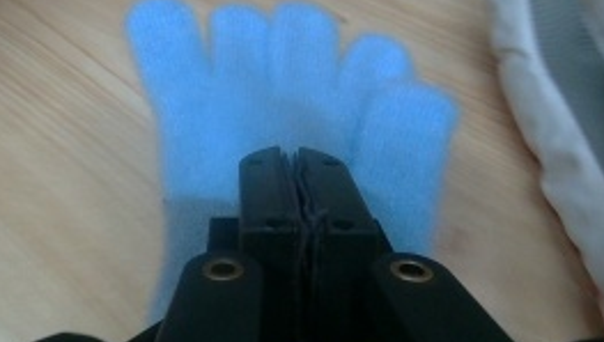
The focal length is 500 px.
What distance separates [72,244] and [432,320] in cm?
11.9

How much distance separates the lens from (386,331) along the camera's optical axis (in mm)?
65

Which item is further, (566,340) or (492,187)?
(492,187)

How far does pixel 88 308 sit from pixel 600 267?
13.4 centimetres

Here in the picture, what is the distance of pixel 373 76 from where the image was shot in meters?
0.147

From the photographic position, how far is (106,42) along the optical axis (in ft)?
0.613

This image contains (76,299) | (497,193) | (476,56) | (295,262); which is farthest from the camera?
(476,56)

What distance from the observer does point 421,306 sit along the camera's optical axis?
6.5 cm

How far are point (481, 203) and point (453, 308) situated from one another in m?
0.101

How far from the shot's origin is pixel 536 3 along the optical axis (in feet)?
0.522

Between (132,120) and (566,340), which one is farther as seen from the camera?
(132,120)

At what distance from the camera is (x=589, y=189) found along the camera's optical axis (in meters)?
0.137

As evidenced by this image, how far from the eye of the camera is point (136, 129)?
167mm

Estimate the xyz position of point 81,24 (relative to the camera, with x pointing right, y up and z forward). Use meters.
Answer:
(-0.089, 0.060, 0.192)

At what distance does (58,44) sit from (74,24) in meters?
0.012

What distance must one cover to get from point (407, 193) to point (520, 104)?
55 mm

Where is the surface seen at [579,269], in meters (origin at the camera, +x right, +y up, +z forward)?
(0.076, -0.027, 0.149)

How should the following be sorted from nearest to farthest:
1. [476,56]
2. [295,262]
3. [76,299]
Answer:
[295,262] < [76,299] < [476,56]

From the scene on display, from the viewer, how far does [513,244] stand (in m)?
0.152

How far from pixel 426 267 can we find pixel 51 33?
0.178m

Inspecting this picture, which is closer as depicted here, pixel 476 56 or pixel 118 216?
pixel 118 216

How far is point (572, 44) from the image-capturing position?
6.04 inches

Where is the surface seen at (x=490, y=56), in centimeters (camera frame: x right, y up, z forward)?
(6.7, 4.1, 19.0)
